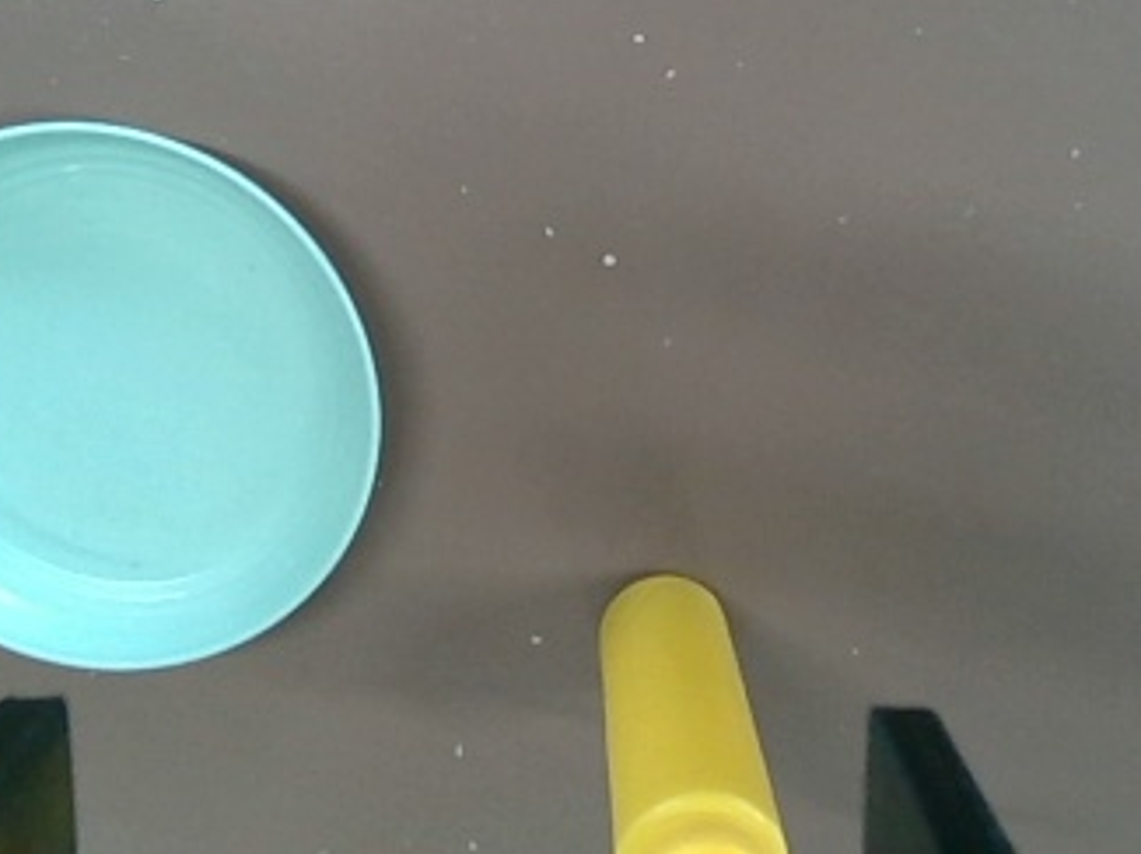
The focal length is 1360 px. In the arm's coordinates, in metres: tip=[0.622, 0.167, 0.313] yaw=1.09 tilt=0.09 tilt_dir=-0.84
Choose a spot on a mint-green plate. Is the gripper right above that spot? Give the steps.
Mint-green plate: pixel (92, 393)
Going straight down, the gripper lands at: (559, 239)
Offset right in the picture ≈ -0.169 m
Offset up in the picture ≈ -0.054 m
Picture right, in the arm's axes = (cos(yaw), sin(yaw)) = (cos(1.09), sin(1.09)) = (0.462, 0.887)
Picture up, in the arm's axes = (-sin(yaw), cos(yaw)) = (-0.887, 0.462)
Move = offset right · picture right + offset up · picture up = -0.169 · (0.462, 0.887) + (-0.054) · (-0.887, 0.462) = (-0.030, -0.175) m
Goal = tip + move = (0.622, 0.167) + (-0.030, -0.175) = (0.592, -0.008) m
Distance to move = √((-0.030)² + (-0.175)²) = 0.178 m
Lined up (within 0.02 m)? 0.178 ≥ 0.02, so no
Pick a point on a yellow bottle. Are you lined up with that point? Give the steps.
Yellow bottle: pixel (698, 771)
Going straight down, the gripper lands at: (559, 239)
Offset right in the picture ≈ 0.040 m
Offset up in the picture ≈ -0.130 m
Picture right, in the arm's axes = (cos(yaw), sin(yaw)) = (cos(1.09), sin(1.09)) = (0.462, 0.887)
Picture up, in the arm's axes = (-sin(yaw), cos(yaw)) = (-0.887, 0.462)
Move = offset right · picture right + offset up · picture up = 0.040 · (0.462, 0.887) + (-0.130) · (-0.887, 0.462) = (0.134, -0.025) m
Goal = tip + move = (0.622, 0.167) + (0.134, -0.025) = (0.756, 0.142) m
Distance to move = √(0.134² + (-0.025)²) = 0.136 m
Lined up (within 0.02 m)? 0.136 ≥ 0.02, so no
